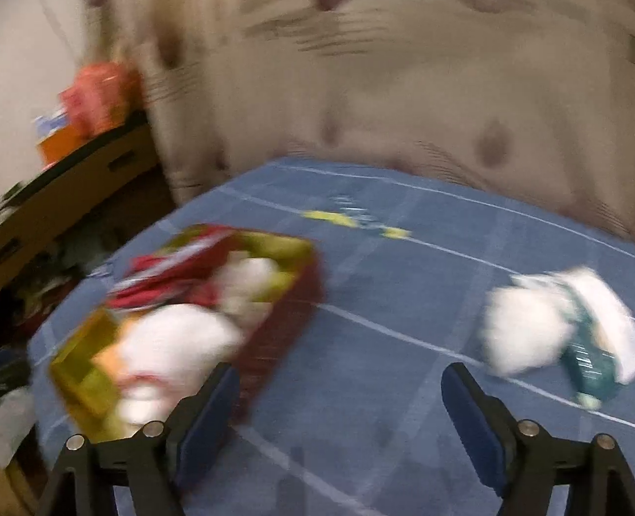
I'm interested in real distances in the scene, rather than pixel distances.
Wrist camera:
I'm wondering how far the spot at x=336, y=341 is from the spot at x=148, y=81.
68.6 centimetres.

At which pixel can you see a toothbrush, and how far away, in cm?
No toothbrush in view.

Tell me: the spot at x=297, y=290 or the spot at x=278, y=106, which is nearer the camera?
The spot at x=297, y=290.

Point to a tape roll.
No tape roll in view.

